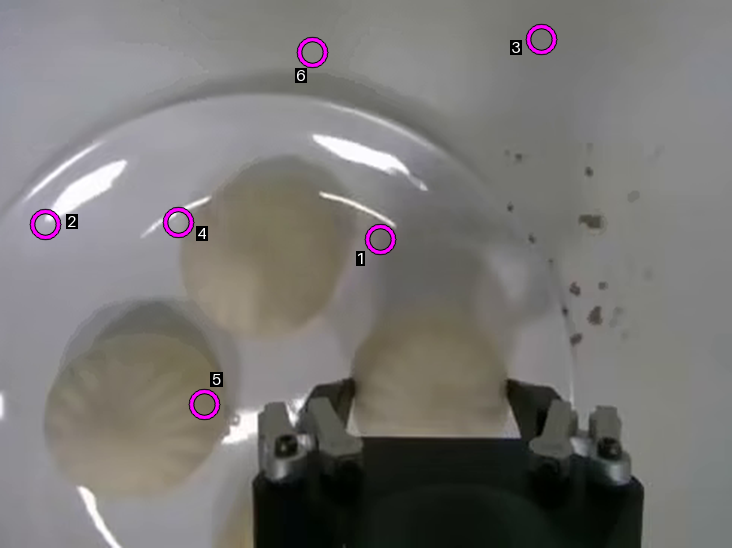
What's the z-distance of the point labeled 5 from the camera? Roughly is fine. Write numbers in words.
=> two hundred eighty-three millimetres
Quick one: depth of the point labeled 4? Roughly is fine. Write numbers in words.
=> two hundred ninety-six millimetres
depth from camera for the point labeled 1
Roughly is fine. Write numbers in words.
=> two hundred ninety-nine millimetres
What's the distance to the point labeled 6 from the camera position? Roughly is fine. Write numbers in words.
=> three hundred ten millimetres
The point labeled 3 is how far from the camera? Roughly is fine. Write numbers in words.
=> three hundred fifteen millimetres
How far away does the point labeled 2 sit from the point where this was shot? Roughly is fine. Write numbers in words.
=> two hundred eighty-four millimetres
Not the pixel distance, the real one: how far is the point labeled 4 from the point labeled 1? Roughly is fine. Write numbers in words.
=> one hundred nineteen millimetres
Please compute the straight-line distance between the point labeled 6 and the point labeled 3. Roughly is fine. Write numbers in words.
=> one hundred fifty-one millimetres
